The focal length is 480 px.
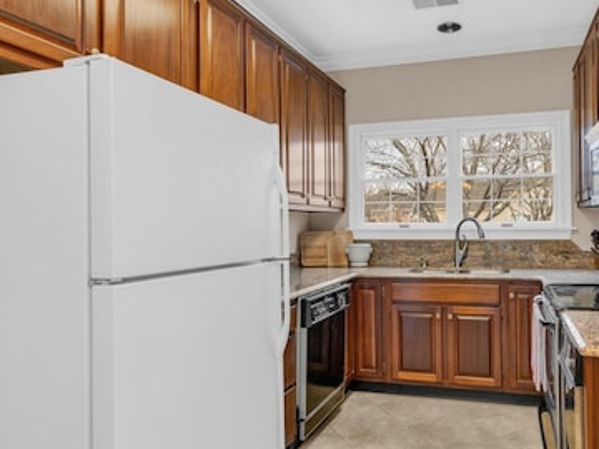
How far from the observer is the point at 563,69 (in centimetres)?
340

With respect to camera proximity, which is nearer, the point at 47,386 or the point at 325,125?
the point at 47,386

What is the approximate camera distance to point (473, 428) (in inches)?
107

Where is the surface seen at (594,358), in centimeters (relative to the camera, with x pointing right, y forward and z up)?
(85, 123, -39)

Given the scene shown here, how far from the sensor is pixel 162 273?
55.5 inches

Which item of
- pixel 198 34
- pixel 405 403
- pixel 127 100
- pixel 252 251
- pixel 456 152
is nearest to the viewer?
pixel 127 100

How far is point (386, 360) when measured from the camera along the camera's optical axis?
11.0 ft

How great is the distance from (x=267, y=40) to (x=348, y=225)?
172cm

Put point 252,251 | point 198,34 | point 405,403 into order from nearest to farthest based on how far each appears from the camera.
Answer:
point 252,251, point 198,34, point 405,403

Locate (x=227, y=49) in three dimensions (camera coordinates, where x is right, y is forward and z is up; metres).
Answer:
(-0.36, 2.67, 0.93)

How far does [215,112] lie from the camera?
1635 mm

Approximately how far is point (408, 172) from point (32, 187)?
3121 millimetres

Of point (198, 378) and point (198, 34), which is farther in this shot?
point (198, 34)

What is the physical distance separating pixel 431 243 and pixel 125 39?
105 inches

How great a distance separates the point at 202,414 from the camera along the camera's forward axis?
60.6 inches

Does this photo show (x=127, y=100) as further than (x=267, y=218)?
No

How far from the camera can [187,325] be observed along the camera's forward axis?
1.48m

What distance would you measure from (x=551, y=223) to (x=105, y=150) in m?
3.29

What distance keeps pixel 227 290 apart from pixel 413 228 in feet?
8.44

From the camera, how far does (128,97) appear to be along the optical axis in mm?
1315

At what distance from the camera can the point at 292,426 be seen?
256 cm

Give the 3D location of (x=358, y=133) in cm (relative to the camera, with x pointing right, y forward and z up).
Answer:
(54, 417, 80)

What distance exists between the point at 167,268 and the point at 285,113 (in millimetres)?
2017
